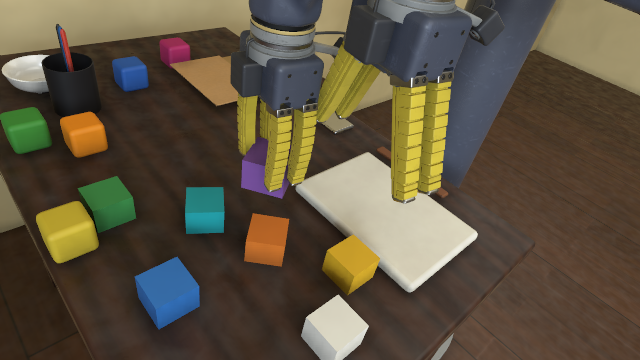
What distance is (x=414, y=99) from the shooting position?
1.056 feet

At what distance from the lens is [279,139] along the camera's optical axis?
16.61 inches

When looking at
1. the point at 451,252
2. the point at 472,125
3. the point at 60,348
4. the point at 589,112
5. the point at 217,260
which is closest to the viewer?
the point at 217,260

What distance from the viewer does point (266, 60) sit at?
389 millimetres

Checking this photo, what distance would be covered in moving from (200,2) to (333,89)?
118.2 centimetres

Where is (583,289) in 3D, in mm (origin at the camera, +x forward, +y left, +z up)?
(1645, -1057, -439)

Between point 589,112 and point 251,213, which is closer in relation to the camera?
point 251,213

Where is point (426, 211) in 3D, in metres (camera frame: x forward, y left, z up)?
(0.696, -0.181, -0.053)

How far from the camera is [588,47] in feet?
11.92

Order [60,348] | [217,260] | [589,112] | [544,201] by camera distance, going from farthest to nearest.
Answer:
[589,112] > [544,201] > [60,348] > [217,260]

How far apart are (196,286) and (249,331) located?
8.5cm

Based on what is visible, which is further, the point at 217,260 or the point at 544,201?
the point at 544,201

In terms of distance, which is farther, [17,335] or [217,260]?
[17,335]

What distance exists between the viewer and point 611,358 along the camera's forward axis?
1.42m

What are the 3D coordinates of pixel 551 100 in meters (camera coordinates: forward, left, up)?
(3.068, -1.732, 0.595)

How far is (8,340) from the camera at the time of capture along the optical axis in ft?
3.69

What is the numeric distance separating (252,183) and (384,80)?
2092 millimetres

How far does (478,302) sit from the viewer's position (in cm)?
59.8

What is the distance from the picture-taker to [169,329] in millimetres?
483

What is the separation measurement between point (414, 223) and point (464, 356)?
34.82 inches

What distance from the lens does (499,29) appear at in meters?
0.37

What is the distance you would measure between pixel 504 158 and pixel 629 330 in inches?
41.17

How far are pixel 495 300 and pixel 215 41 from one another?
131.3 centimetres
